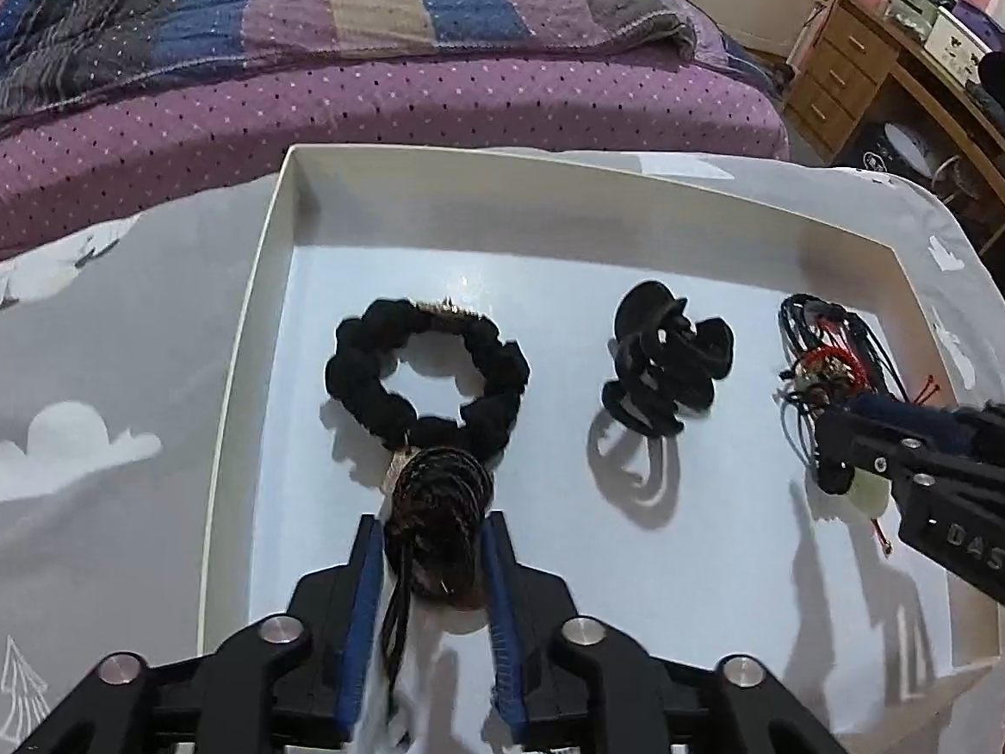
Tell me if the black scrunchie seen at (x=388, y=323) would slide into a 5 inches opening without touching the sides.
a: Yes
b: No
a
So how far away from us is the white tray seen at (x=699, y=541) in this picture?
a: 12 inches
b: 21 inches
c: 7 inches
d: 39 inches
c
